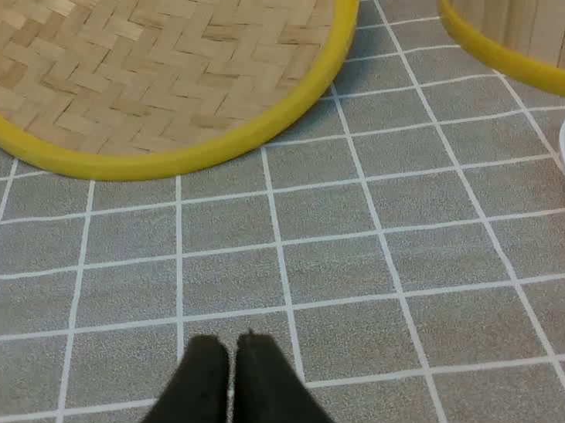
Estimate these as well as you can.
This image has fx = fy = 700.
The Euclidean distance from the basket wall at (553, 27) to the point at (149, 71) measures 22.1cm.
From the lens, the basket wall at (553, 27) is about 38.6cm away.
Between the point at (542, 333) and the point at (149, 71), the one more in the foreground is the point at (542, 333).
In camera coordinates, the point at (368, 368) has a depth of 27.4cm.
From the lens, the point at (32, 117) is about 38.8cm away.
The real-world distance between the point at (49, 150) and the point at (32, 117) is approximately 3.3cm.
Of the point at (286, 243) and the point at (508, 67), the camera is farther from the point at (508, 67).
